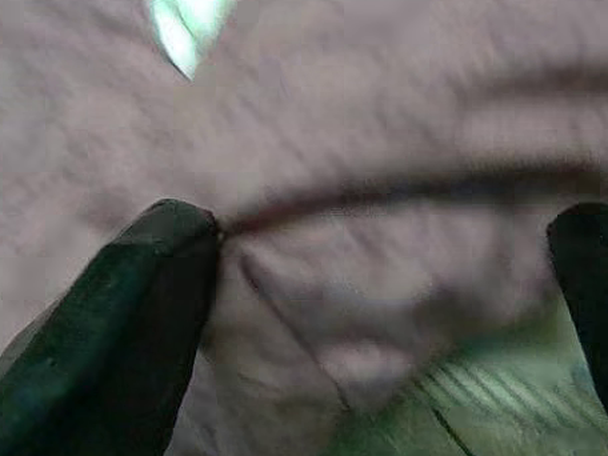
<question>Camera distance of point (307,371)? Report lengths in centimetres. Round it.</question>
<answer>10 centimetres</answer>
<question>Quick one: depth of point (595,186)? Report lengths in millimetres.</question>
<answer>87 millimetres</answer>
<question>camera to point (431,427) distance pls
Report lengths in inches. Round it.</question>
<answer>5 inches</answer>
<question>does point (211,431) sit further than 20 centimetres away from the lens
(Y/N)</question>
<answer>N</answer>
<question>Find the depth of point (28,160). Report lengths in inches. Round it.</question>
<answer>6 inches</answer>
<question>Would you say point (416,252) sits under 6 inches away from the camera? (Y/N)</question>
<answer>Y</answer>
